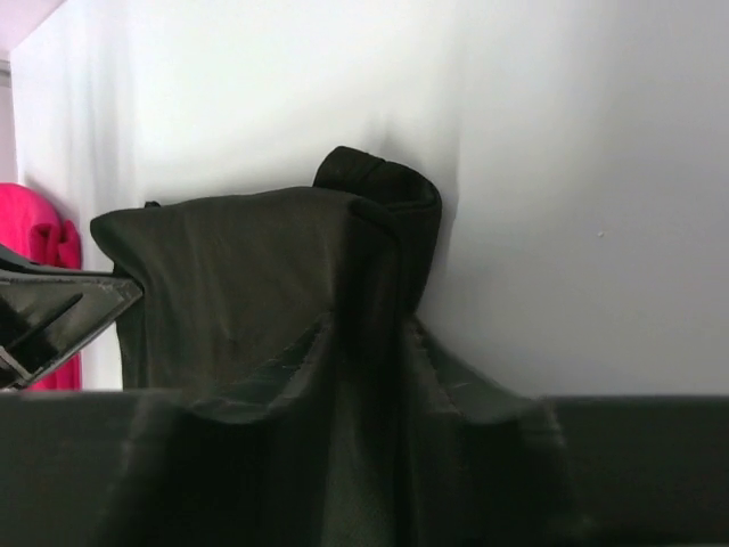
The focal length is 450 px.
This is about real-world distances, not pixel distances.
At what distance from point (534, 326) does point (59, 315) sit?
28.8 cm

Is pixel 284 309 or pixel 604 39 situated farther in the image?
pixel 284 309

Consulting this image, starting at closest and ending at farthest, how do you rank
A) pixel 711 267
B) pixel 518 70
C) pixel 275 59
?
pixel 711 267
pixel 518 70
pixel 275 59

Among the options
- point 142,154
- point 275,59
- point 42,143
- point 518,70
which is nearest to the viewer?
point 518,70

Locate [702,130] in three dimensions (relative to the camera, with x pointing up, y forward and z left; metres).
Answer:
(0.033, 0.100, -0.075)

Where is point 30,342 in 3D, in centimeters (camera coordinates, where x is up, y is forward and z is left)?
(-4.1, 27.3, 21.1)

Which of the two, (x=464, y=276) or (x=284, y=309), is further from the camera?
(x=284, y=309)

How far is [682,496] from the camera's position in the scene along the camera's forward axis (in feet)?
0.116

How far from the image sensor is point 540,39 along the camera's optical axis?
0.122m

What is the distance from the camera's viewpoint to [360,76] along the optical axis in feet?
0.551

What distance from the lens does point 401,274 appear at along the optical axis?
155 mm

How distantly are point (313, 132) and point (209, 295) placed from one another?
0.117 m

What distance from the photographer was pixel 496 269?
13.5cm

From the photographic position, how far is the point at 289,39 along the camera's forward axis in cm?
19.5

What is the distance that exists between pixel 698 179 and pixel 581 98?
0.035m

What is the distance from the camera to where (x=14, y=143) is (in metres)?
0.603

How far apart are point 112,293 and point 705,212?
31.0 cm

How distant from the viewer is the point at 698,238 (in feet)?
0.331

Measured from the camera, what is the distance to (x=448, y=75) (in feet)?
0.468

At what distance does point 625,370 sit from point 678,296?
0.073 feet

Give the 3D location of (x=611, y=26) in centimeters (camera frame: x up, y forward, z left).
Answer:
(6.3, 11.1, -6.1)

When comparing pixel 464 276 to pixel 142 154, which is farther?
pixel 142 154

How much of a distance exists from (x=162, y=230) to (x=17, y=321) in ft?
0.360
